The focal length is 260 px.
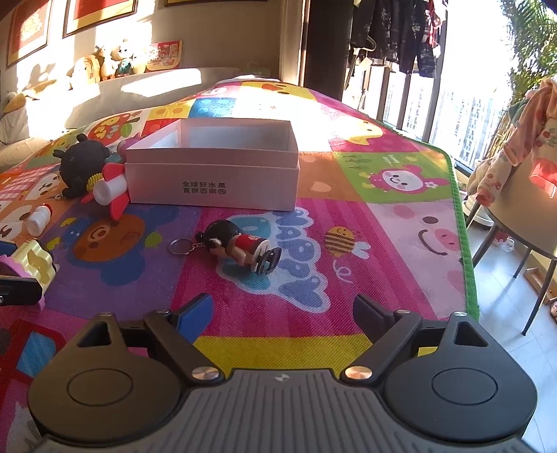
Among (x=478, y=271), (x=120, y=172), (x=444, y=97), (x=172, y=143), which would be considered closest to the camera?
(x=120, y=172)

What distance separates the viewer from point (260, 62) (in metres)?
1.38

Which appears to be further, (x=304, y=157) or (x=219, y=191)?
(x=304, y=157)

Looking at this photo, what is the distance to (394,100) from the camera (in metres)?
3.17

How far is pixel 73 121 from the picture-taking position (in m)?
1.20

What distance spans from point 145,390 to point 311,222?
0.807 feet

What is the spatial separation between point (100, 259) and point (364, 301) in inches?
8.74

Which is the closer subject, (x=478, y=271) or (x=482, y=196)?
(x=482, y=196)

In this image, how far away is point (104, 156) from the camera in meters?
0.31

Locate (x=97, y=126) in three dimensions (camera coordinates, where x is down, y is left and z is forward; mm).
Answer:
(-270, 457, 481)

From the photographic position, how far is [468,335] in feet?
0.23

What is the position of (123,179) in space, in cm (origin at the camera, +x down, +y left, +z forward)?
(-6.5, 18.4, 25.5)

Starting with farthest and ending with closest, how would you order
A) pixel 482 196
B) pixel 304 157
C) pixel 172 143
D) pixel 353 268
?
pixel 482 196 > pixel 304 157 > pixel 172 143 > pixel 353 268

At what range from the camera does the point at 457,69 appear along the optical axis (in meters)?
1.88

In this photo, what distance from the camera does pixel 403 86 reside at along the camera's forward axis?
2.85 meters

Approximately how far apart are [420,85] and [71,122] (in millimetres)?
3634

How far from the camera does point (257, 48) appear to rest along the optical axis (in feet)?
4.36

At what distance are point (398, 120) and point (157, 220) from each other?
12.239 feet

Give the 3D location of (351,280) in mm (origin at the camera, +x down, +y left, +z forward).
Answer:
(37, -57, 208)

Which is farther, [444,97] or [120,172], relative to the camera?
[444,97]

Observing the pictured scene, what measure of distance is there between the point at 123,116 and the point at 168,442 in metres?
0.68

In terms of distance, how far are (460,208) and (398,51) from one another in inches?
72.69

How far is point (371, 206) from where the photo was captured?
1.056 ft
